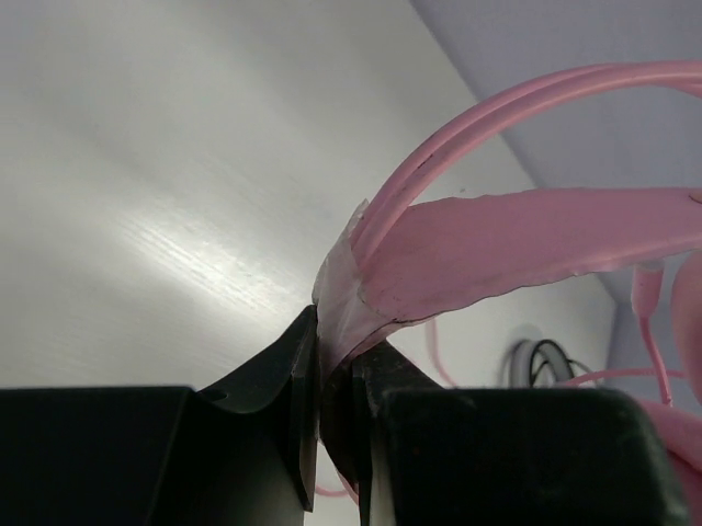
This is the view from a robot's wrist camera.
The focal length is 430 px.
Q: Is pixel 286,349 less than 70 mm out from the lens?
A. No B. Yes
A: A. No
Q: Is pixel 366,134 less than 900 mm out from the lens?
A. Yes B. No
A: A. Yes
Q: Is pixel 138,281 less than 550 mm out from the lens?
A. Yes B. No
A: A. Yes
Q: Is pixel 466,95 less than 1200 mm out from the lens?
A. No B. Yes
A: B. Yes
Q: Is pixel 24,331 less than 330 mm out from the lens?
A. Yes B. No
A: A. Yes
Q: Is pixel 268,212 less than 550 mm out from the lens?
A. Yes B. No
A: A. Yes
